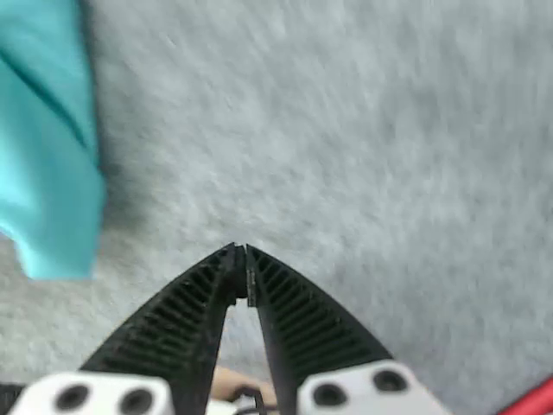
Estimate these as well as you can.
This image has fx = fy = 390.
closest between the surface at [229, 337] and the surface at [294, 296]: the surface at [294, 296]
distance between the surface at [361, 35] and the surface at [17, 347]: 29.7 cm
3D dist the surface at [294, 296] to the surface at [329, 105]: 11.9 cm
